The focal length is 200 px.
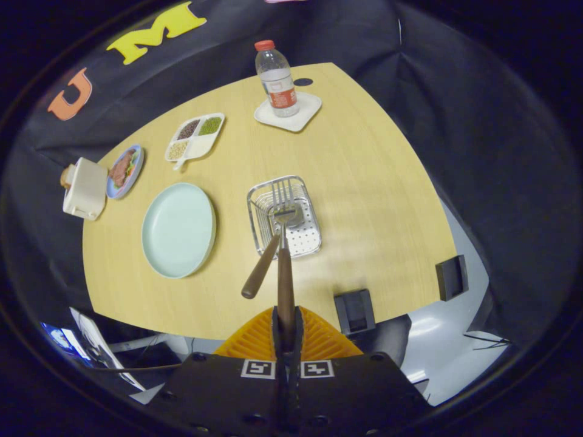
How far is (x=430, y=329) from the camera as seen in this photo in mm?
651

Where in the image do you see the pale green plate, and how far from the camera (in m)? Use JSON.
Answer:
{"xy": [178, 230], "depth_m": 0.350}

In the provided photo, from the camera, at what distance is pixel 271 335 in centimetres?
9.1

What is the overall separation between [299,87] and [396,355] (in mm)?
918

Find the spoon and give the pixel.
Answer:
(260,270)

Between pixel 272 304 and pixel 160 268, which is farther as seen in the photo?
pixel 160 268

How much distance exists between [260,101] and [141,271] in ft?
1.884

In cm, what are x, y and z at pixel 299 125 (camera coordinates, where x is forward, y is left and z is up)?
(36.2, -1.6, 22.0)

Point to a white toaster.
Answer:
[84, 188]

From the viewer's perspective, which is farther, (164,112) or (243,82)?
(164,112)

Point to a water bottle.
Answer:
(277, 79)

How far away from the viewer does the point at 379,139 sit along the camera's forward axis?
0.330 metres

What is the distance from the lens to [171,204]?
1.209 ft

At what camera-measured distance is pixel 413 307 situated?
0.226m

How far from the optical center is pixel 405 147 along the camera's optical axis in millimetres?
314

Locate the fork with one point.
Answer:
(285,273)

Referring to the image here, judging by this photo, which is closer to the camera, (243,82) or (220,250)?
(220,250)

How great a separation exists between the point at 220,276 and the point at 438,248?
1.227ft

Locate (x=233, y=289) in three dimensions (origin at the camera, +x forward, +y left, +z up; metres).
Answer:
(0.301, 0.099, -0.138)

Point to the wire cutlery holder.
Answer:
(306, 239)

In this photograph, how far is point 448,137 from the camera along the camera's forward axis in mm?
512

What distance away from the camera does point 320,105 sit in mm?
370

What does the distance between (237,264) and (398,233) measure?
268 millimetres
